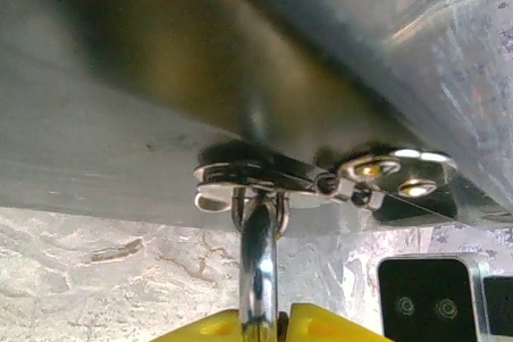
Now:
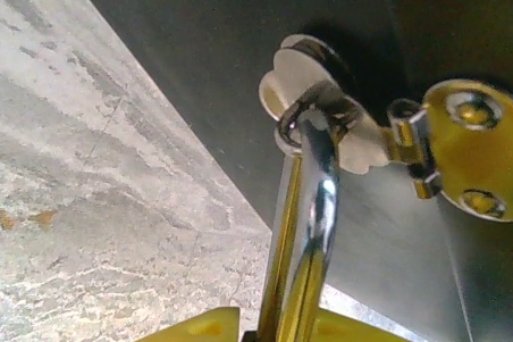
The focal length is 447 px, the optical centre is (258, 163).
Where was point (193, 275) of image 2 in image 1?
[37, 335]
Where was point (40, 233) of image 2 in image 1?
out of view
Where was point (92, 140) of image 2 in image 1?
out of view
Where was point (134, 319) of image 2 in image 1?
out of view
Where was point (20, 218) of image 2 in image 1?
out of view
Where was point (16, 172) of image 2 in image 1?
out of view
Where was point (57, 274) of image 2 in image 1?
out of view
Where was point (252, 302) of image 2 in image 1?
out of view
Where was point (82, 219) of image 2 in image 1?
out of view
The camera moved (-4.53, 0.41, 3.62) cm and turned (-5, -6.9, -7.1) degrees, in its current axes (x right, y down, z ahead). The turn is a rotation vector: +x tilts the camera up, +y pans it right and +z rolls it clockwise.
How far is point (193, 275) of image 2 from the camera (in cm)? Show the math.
Match in image 1: (37, 335)
Lens distortion: small
Without the rotation = (37, 335) rotated by (5, 6.9, 7.1) degrees = (90, 261)
Parallax in x = 90 − 193 = -103 px
Pixels from centre = 90 − 258 = -168 px
Depth = (focal length × move right − pixels from centre × move ahead) ÷ parallax = (447 × (-4.53) − (-168) × 3.62) ÷ (-103) = (-2024.91 − (-608.16)) ÷ (-103) = -1416.75 ÷ (-103) = 13.8 cm
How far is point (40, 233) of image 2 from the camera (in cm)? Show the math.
Match in image 1: out of view, so can't triangulate
Depth ≈ 9.6 cm
